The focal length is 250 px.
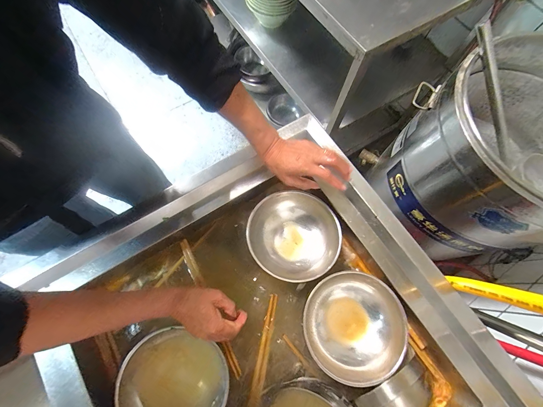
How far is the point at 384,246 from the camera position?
455 mm

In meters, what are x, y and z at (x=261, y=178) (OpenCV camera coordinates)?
(-0.021, -0.051, 0.504)

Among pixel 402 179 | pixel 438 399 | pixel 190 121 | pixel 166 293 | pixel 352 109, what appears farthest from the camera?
pixel 190 121

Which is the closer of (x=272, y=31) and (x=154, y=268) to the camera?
(x=154, y=268)

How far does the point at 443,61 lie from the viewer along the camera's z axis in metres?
1.006

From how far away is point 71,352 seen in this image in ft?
1.291

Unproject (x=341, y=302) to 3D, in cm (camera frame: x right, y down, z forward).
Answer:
(14.3, 20.3, 51.6)

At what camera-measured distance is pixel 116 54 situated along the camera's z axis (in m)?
1.493

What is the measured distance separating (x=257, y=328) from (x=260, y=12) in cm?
113.7

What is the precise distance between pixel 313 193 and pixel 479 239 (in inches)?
19.41

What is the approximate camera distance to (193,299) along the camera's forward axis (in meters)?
0.391

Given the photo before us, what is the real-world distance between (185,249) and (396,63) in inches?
49.31

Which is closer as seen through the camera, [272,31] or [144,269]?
[144,269]

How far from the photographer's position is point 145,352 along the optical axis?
456 millimetres

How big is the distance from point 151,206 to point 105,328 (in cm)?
22.1

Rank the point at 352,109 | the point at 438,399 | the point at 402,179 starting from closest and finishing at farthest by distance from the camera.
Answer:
the point at 438,399
the point at 402,179
the point at 352,109

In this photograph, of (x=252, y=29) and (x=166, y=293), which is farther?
(x=252, y=29)

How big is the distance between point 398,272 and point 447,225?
1.146 ft

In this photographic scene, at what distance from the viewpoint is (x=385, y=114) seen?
1.405 m

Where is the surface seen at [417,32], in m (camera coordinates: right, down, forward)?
(0.372, -0.435, 0.637)

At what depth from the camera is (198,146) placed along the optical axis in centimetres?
138.2

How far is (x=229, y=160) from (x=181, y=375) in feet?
1.353

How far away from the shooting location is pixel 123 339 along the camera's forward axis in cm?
45.1
